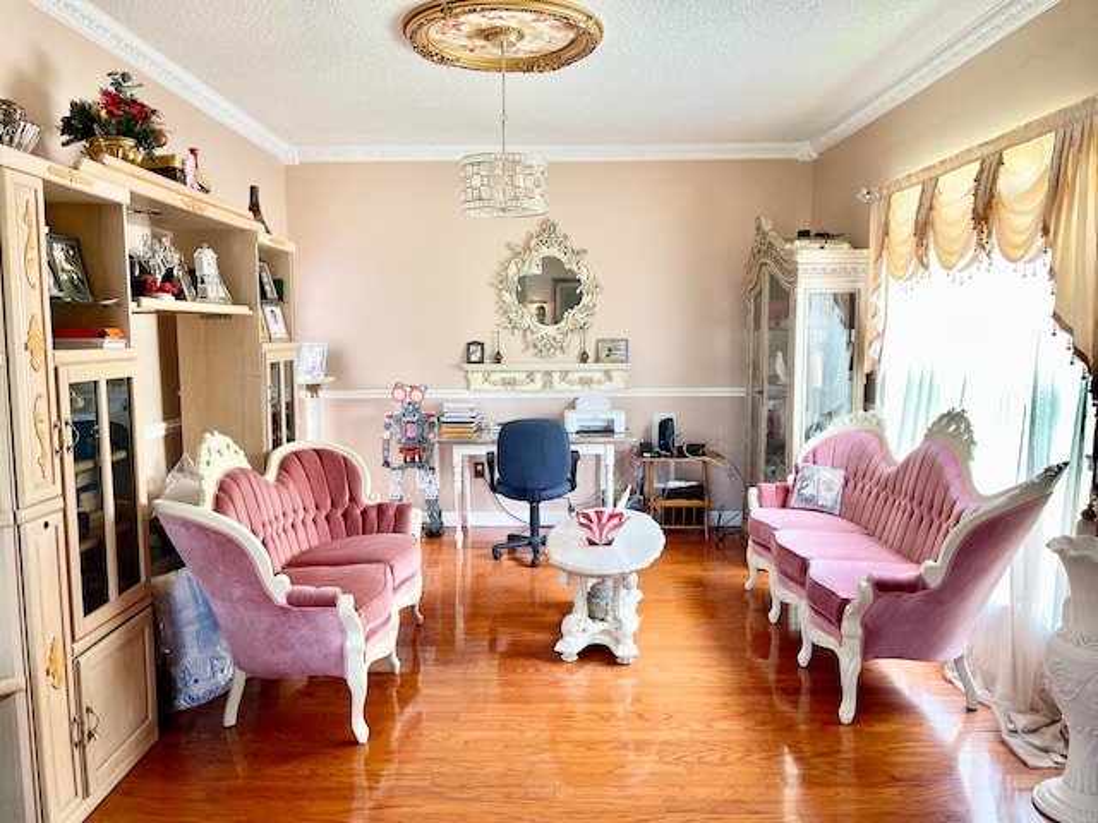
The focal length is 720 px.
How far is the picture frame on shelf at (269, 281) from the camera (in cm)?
400.2
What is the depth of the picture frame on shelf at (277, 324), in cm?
403.5
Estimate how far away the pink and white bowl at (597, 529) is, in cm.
349.2
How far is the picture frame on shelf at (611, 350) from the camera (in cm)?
548.4
